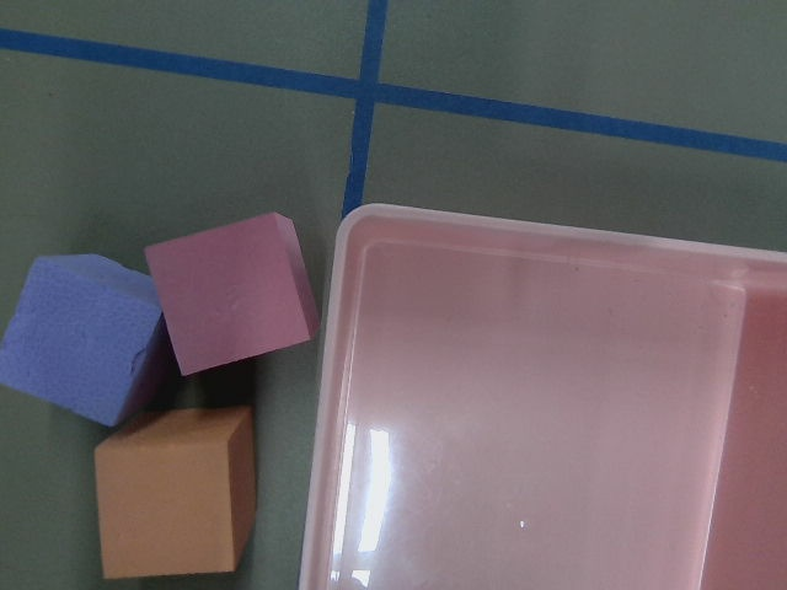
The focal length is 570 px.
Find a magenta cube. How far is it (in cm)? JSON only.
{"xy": [236, 298], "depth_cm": 24.3}
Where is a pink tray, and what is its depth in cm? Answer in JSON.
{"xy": [553, 402], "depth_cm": 32.0}
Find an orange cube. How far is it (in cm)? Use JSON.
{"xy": [176, 482], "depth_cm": 25.2}
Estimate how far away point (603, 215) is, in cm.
31.4
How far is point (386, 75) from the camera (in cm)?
30.1
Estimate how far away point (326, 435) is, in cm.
22.4
